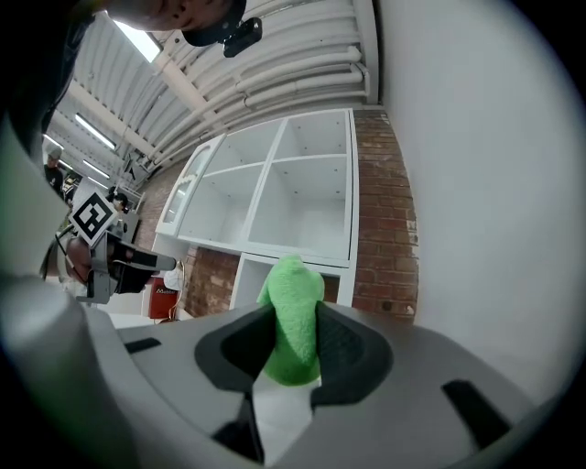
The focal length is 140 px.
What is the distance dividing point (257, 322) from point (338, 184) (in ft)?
1.741

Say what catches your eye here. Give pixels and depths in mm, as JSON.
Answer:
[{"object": "cloth", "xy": [294, 315], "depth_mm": 89}]

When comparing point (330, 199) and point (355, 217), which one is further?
point (330, 199)

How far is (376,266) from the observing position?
0.523 meters

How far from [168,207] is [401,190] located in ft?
4.170

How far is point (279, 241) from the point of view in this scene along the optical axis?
57.3 cm

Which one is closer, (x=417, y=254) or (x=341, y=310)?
(x=341, y=310)

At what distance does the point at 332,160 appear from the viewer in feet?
1.316

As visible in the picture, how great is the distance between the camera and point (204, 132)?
4.487 ft

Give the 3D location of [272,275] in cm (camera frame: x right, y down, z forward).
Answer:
(-1.8, 3.3, 10.7)

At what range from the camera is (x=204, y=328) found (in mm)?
52

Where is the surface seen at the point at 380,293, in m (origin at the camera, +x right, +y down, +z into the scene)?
(0.345, 0.243, 0.483)

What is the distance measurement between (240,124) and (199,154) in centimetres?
86.3

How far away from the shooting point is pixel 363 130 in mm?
790

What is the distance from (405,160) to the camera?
2.020 feet

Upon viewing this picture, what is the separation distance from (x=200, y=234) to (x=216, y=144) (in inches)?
20.73

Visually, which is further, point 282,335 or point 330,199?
point 330,199

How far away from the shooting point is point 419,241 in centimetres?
48.0
